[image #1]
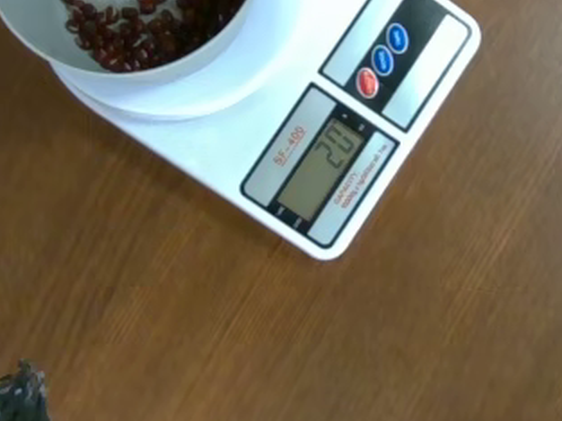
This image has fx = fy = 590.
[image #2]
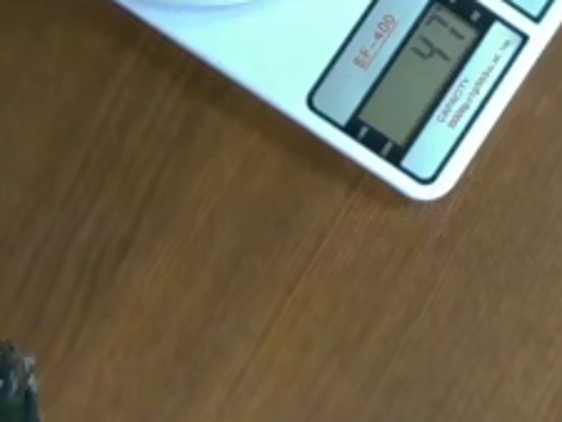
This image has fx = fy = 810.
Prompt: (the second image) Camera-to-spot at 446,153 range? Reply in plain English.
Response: Its depth is about 292 mm.

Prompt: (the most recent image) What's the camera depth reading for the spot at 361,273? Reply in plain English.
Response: Looks like 313 mm.

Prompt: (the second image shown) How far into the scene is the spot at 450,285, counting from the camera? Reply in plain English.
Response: Estimated at 307 mm.

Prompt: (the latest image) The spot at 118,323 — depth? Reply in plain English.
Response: Depth: 330 mm.

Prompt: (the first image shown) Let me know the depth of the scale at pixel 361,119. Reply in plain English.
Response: The camera is 299 mm from the scale at pixel 361,119.

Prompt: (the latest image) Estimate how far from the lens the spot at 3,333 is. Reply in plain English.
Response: Its depth is about 338 mm.

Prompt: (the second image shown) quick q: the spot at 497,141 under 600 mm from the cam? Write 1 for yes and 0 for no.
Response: 1

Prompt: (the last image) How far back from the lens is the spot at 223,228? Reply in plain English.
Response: About 323 mm.

